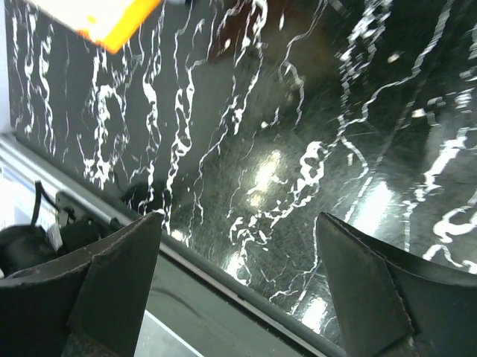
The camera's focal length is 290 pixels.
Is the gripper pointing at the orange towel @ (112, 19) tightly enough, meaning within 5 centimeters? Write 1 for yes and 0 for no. 0
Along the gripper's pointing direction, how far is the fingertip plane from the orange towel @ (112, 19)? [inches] 6.6
